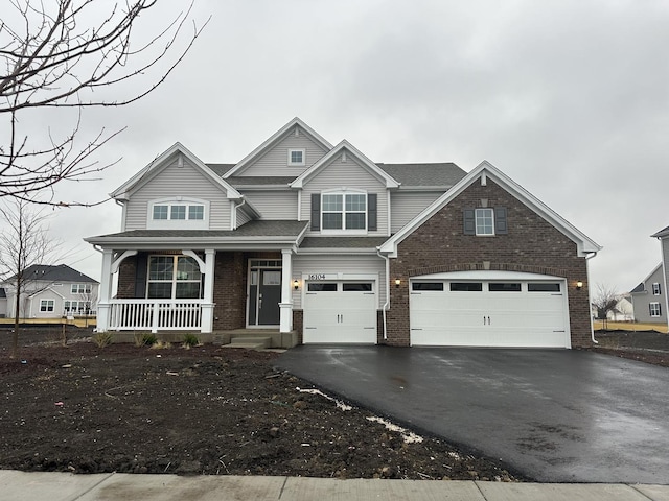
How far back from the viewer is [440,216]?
13898 mm

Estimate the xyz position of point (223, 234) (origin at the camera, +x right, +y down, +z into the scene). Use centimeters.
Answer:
(-378, -55, 1355)

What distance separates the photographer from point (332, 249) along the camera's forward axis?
14.1 metres

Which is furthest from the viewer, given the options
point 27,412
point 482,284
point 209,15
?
point 482,284

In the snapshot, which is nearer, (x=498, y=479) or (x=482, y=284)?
(x=498, y=479)

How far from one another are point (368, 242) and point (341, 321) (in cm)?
311

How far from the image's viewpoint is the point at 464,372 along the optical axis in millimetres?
8875

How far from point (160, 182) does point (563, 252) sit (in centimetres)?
1455

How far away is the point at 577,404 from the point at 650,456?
7.13 feet

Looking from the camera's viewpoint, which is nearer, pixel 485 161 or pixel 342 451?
pixel 342 451

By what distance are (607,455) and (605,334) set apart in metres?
20.0

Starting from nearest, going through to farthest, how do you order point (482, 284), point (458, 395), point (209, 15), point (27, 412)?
point (209, 15)
point (27, 412)
point (458, 395)
point (482, 284)

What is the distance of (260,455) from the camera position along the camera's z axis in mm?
3865

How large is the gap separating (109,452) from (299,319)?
34.0ft

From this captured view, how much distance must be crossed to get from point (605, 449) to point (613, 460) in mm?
340

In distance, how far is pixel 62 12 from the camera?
8.66ft

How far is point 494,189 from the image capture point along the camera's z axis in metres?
13.9

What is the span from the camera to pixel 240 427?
463 cm

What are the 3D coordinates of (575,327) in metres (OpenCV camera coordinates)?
(8.01, 2.55, 13.25)

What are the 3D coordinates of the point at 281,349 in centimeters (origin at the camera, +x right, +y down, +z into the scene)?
(-164, 306, 1237)

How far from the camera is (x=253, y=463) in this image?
3.73 metres

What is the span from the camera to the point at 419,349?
12.9 m

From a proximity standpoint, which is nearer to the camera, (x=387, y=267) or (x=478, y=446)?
(x=478, y=446)
